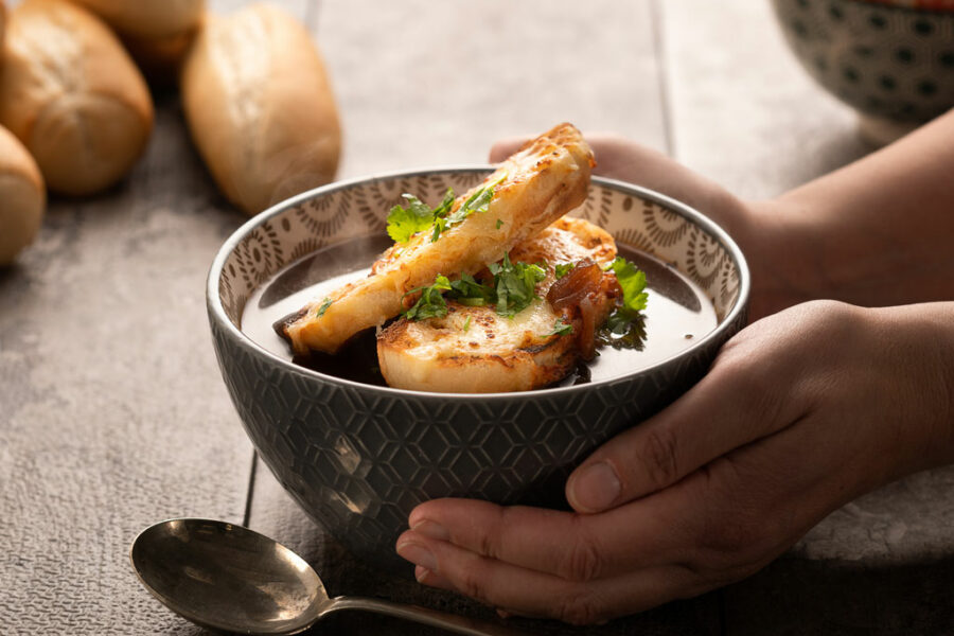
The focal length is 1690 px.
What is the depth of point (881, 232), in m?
0.638
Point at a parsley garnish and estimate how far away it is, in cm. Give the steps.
Position in the image: (481, 294)
Edges: (404, 313), (545, 277)
Apparent span = √((545 − 404)² + (313 − 277)²) = 146 px
Physical span ≈ 4.3 cm
Depth = focal length × physical span / apparent span = 1690 × 4.3 / 146 = 49.8 cm
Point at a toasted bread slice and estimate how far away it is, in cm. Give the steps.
Position in the image: (461, 243)
Edges: (294, 349), (590, 152)
Apparent span = √((590 − 294)² + (349 − 152)²) = 356 px
Physical span ≈ 10.5 cm
Depth = focal length × physical span / apparent span = 1690 × 10.5 / 356 = 49.8 cm
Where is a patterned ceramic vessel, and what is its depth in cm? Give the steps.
Position in the image: (440, 430)
Edges: (241, 409), (745, 312)
Apparent span = √((745 − 241)² + (409 − 312)²) = 513 px
Physical span ≈ 14.2 cm
Depth = focal length × physical span / apparent span = 1690 × 14.2 / 513 = 46.8 cm
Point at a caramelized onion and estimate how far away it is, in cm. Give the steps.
Position in the image: (581, 300)
Edges: (577, 263), (586, 359)
Apparent span = √((586 − 577)² + (359 − 263)²) = 96 px
Physical span ≈ 2.8 cm
Depth = focal length × physical span / apparent span = 1690 × 2.8 / 96 = 49.3 cm
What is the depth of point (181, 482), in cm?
57.1
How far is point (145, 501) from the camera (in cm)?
56.0
